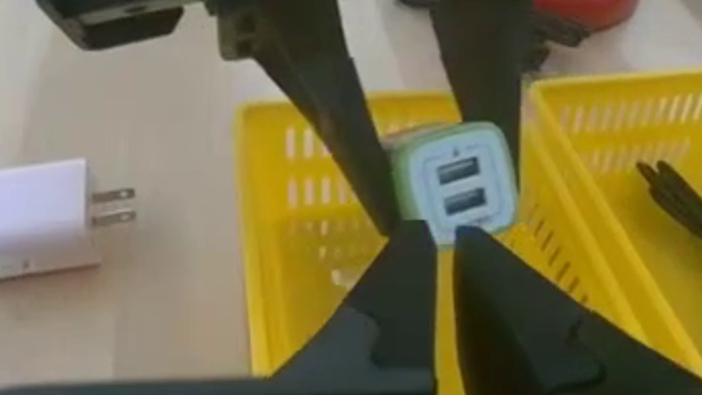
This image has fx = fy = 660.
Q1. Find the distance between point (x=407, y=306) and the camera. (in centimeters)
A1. 7.6 cm.

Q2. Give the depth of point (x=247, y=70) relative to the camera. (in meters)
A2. 0.367 m.

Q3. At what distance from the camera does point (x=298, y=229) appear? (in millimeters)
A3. 287 mm.

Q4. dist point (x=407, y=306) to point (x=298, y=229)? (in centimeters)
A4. 21.3 cm.

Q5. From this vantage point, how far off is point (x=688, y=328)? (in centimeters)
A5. 26.4 cm.

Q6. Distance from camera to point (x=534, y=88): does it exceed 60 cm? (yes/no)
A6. No.

